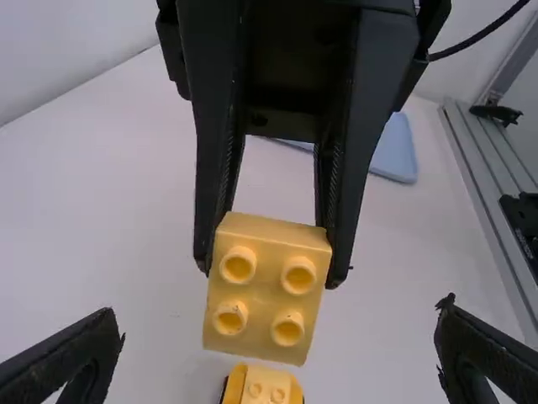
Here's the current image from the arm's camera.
### Tell me whether the yellow block at 270,268 is above or below the gripper axis in the wrist view, and how far. In centimeters, please.
1.9 centimeters up.

### Where is the yellow block at 270,268 left-right relative to the gripper fingers, and how far (centimeters)?
0.2 centimeters to the left.

### Looking at this photo, what's the depth of the yellow block at 270,268?
[A] 3.6 centimeters
[B] 13.7 centimeters
[C] 5.7 centimeters
[D] 8.8 centimeters
[D]

